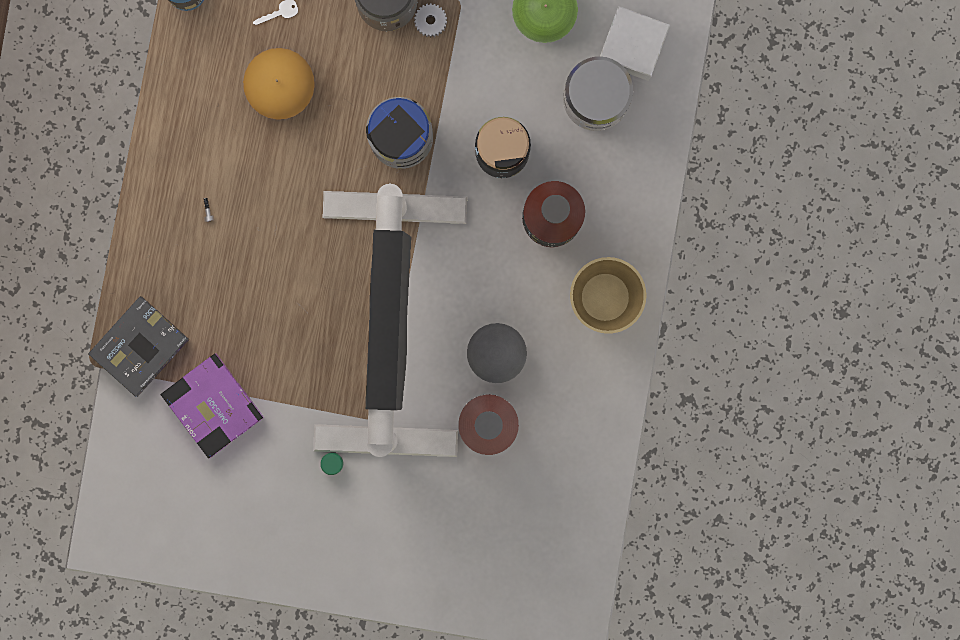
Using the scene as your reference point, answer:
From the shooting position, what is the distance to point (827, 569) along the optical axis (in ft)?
15.978

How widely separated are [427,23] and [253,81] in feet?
0.680

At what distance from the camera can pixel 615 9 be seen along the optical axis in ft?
13.022

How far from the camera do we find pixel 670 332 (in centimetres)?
487.6

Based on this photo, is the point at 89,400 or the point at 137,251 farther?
the point at 89,400

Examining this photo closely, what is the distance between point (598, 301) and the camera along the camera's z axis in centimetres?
395.9

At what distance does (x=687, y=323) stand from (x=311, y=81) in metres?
1.101

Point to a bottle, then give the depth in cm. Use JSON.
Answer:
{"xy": [553, 214], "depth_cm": 376.4}

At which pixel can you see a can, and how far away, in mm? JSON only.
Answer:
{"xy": [597, 93], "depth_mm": 3857}

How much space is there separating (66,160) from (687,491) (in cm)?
96.5

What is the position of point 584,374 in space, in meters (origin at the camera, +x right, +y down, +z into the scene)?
(0.116, 0.061, 3.962)

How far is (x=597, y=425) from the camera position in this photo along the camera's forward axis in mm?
3961

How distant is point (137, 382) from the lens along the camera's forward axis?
3933 millimetres

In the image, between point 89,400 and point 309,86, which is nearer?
point 309,86

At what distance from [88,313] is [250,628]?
486 millimetres

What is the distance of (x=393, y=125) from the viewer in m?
3.833

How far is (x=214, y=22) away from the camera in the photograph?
3.968 m

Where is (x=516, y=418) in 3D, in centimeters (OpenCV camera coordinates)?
(3.9, 10.6, 383.8)
